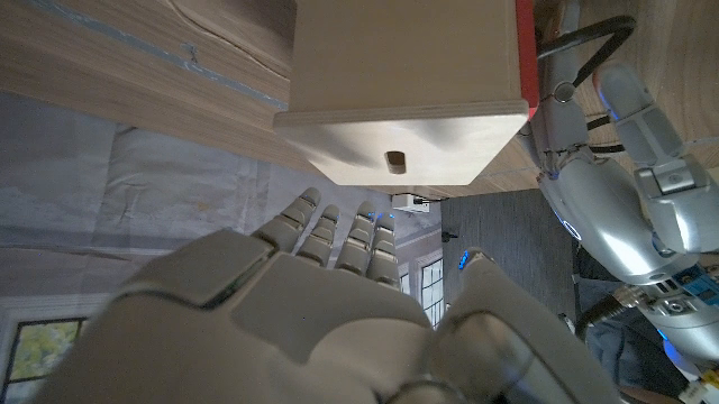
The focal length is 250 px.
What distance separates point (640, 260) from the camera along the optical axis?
0.185 meters

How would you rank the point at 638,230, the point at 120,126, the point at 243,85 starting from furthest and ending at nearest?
the point at 120,126 → the point at 243,85 → the point at 638,230

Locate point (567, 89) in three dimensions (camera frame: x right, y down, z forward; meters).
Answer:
(0.157, -0.087, 0.192)

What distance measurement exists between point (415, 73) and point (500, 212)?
1.992 m

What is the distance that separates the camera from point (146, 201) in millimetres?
432

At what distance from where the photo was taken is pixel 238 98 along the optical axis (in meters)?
0.330

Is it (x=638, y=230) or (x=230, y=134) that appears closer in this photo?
(x=638, y=230)

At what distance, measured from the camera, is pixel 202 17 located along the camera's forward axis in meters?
0.212

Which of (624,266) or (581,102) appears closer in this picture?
(624,266)

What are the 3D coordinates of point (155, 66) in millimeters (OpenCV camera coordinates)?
(-230, -148, 276)

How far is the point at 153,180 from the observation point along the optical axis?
441 mm

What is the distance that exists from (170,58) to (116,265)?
0.327m

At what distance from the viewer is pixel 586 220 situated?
19.8 centimetres

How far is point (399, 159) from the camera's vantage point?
214 millimetres

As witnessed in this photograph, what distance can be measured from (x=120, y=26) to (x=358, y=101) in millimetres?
249

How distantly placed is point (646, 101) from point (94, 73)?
19.99 inches

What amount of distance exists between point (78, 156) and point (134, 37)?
275 mm

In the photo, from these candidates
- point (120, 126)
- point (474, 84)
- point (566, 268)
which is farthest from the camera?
point (566, 268)

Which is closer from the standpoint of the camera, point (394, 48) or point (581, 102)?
point (394, 48)

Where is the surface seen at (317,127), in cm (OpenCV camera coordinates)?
(-2.8, -4.6, 15.0)

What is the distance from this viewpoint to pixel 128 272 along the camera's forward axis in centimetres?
40.7

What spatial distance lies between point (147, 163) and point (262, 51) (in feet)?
1.137

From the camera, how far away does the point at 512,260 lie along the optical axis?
1763mm
